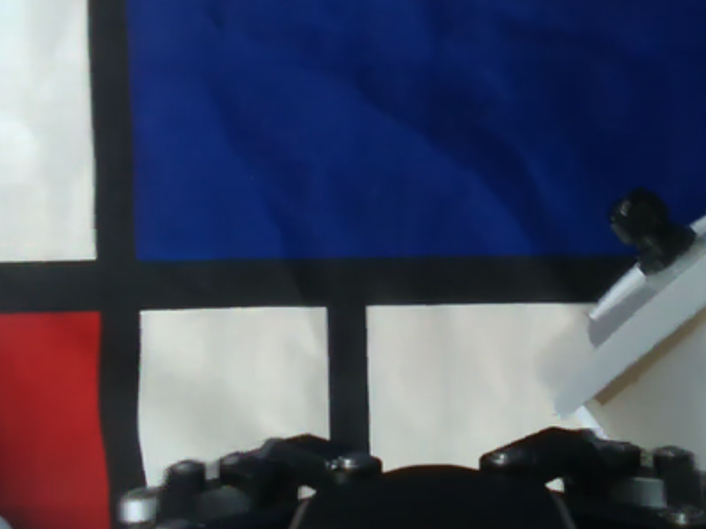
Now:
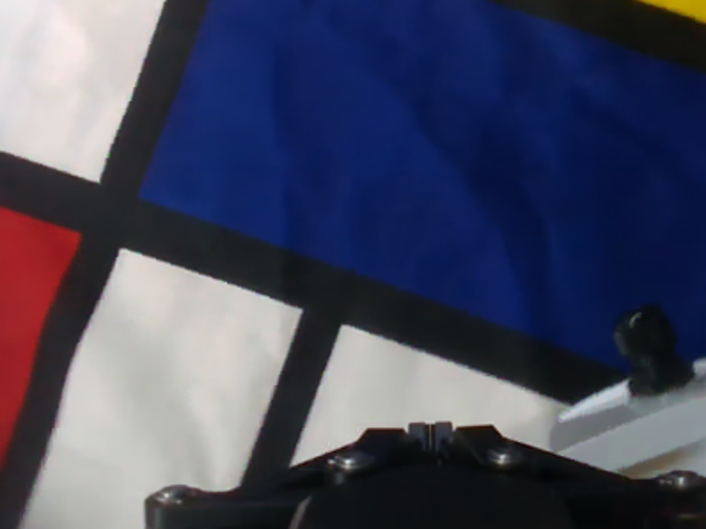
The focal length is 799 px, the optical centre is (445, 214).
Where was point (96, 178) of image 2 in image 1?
[91, 256]
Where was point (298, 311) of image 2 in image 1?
[323, 309]
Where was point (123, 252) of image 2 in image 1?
[144, 314]
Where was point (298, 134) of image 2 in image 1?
[261, 148]
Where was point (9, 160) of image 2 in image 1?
[6, 269]
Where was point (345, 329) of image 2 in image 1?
[370, 310]
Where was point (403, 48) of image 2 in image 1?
[327, 33]
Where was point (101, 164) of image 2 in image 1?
[92, 241]
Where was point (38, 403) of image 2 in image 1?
[120, 475]
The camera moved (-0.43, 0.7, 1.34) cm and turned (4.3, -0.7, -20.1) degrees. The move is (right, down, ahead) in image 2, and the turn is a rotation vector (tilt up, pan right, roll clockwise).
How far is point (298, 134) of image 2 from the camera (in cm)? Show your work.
In image 1: (261, 148)
Lens distortion: small
Without the rotation = (261, 148) rotated by (-4.3, 0.7, 20.1) degrees = (295, 150)
Parallax in y = 150 − 134 = 16 px
Pixels from centre = 150 − 214 = -64 px
Depth = (focal length × move down − pixels from centre × move ahead) / parallax = (799 × 0.7 − (-64) × 1.34) / 16 = (559.3 − (-85.76)) / 16 = 645.06 / 16 = 40.3 cm
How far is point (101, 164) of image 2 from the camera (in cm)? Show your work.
In image 1: (92, 241)
Lens distortion: small
Without the rotation = (92, 241) rotated by (-4.3, 0.7, 20.1) degrees = (105, 179)
Parallax in y = 179 − 164 = 15 px
Pixels from centre = 179 − 214 = -35 px
Depth = (focal length × move down − pixels from centre × move ahead) / parallax = (799 × 0.7 − (-35) × 1.34) / 15 = (559.3 − (-46.9)) / 15 = 606.2 / 15 = 40.4 cm
